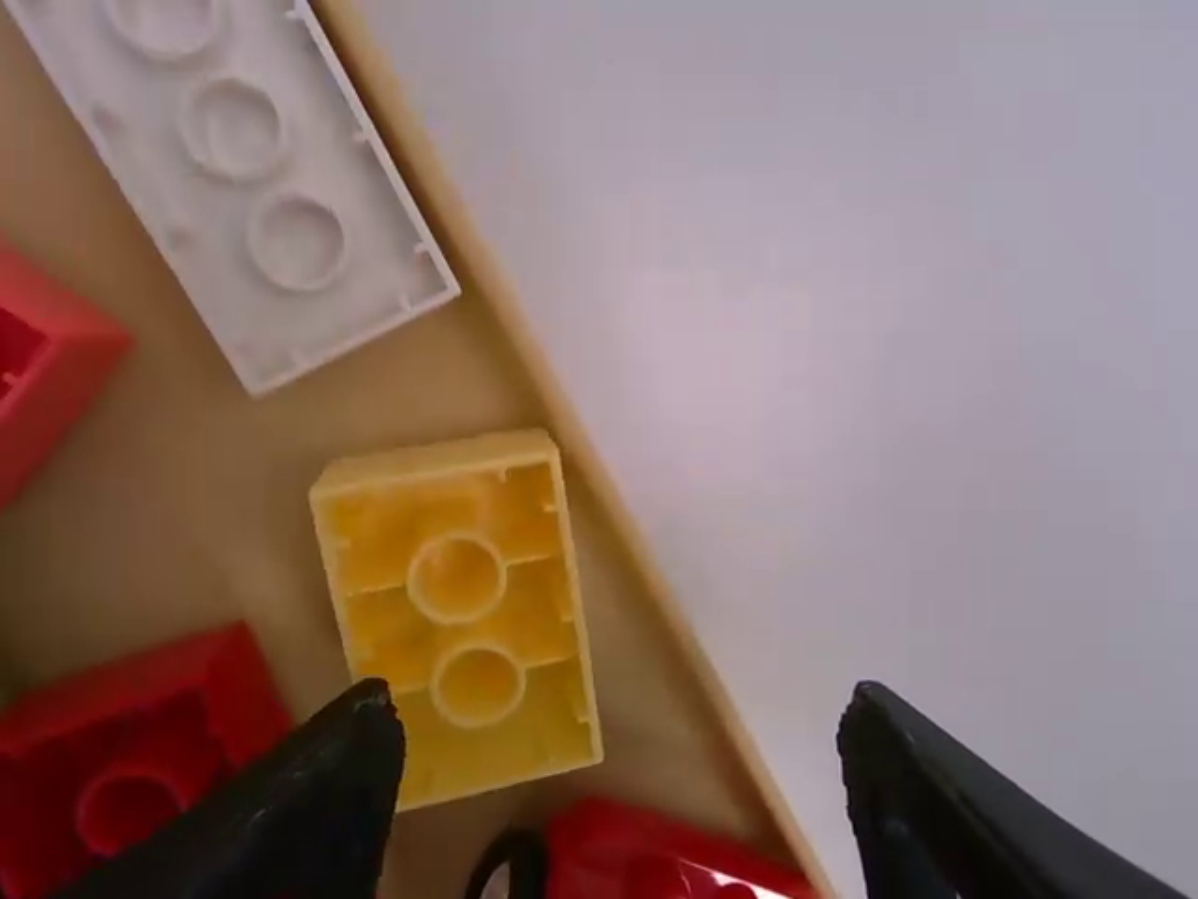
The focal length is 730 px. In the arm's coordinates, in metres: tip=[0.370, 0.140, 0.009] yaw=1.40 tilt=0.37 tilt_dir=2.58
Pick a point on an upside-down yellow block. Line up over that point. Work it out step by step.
Upside-down yellow block: pixel (463, 609)
Where the gripper would land: (603, 672)
Gap right in the image ≈ -0.020 m
Gap up in the image ≈ 0.012 m
Image right, in the arm's axes = (cos(yaw), sin(yaw)) = (cos(1.40), sin(1.40)) = (0.170, 0.985)
Image up, in the arm's axes = (-sin(yaw), cos(yaw)) = (-0.985, 0.170)
Move = gap right × image right + gap up × image up = -0.020 × (0.170, 0.985) + 0.012 × (-0.985, 0.170) = (-0.015, -0.018) m
Target = tip + move = (0.370, 0.140) + (-0.015, -0.018) = (0.355, 0.122) m
Length of the move = √((-0.015)² + (-0.018)²) = 0.023 m
Lined up before moving (within 0.02 m)? 0.023 ≥ 0.02, so no
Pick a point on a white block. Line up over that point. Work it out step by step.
White block: pixel (242, 190)
Where the gripper would land: (603, 672)
Gap right in the image ≈ -0.048 m
Gap up in the image ≈ 0.070 m
Image right, in the arm's axes = (cos(yaw), sin(yaw)) = (cos(1.40), sin(1.40)) = (0.170, 0.985)
Image up, in the arm's axes = (-sin(yaw), cos(yaw)) = (-0.985, 0.170)
Move = gap right × image right + gap up × image up = -0.048 × (0.170, 0.985) + 0.070 × (-0.985, 0.170) = (-0.077, -0.035) m
Target = tip + move = (0.370, 0.140) + (-0.077, -0.035) = (0.293, 0.105) m
Length of the move = √((-0.077)² + (-0.035)²) = 0.085 m
Lined up before moving (within 0.02 m)? 0.085 ≥ 0.02, so no
